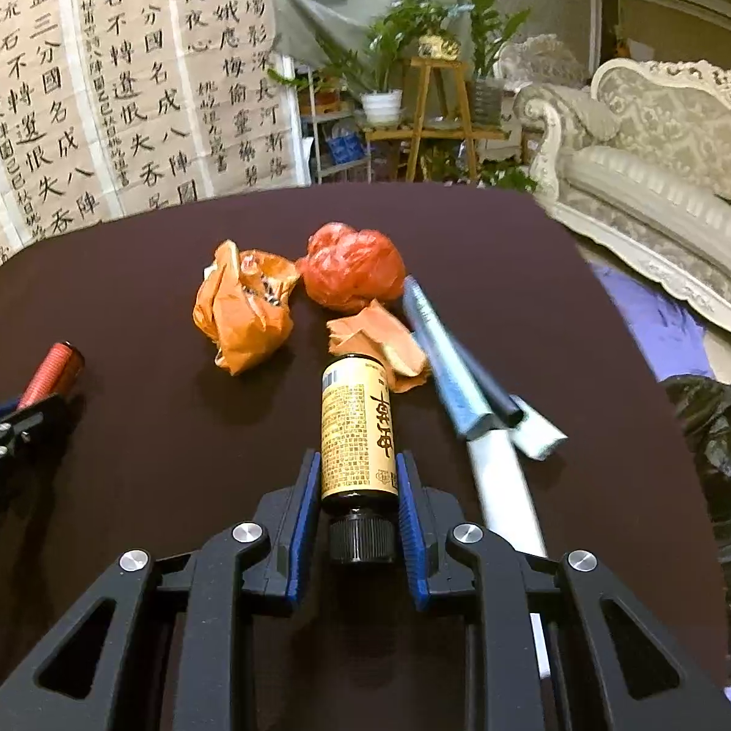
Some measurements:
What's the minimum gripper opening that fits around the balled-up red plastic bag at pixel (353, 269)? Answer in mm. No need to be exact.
54 mm.
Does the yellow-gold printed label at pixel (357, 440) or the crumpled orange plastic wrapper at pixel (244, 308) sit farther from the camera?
The crumpled orange plastic wrapper.
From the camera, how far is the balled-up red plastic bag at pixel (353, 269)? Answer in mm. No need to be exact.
184 mm.
